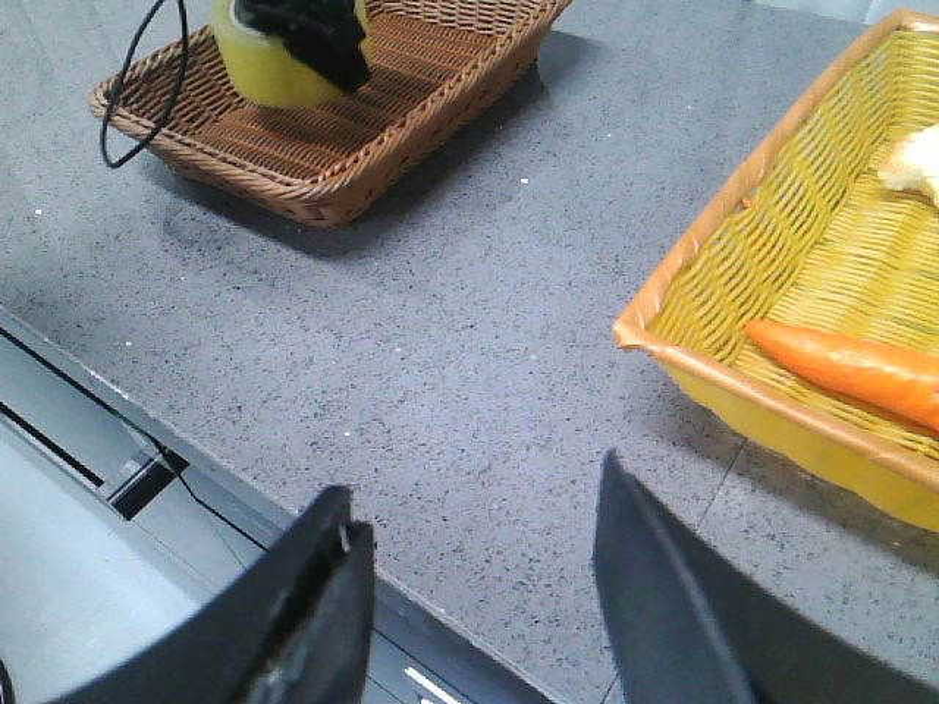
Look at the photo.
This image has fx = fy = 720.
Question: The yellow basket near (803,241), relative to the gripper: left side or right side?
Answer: The lateral correction needed for the yellow basket near (803,241) is to the right.

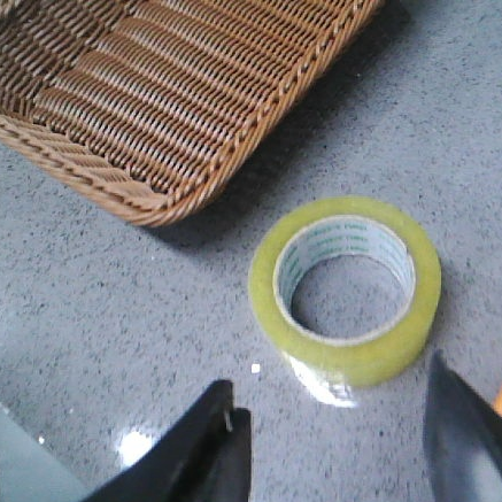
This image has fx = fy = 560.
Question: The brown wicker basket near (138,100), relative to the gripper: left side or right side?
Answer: The lateral correction needed for the brown wicker basket near (138,100) is to the left.

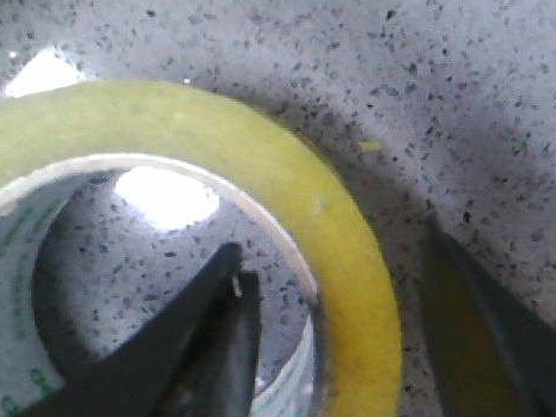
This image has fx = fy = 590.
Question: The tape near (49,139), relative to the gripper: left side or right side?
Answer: The lateral correction needed for the tape near (49,139) is to the left.

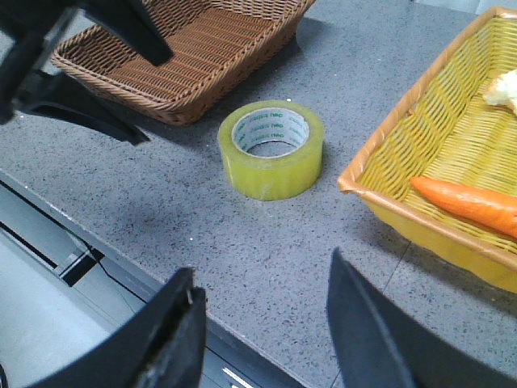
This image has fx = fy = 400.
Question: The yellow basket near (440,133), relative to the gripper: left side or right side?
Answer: The lateral correction needed for the yellow basket near (440,133) is to the right.

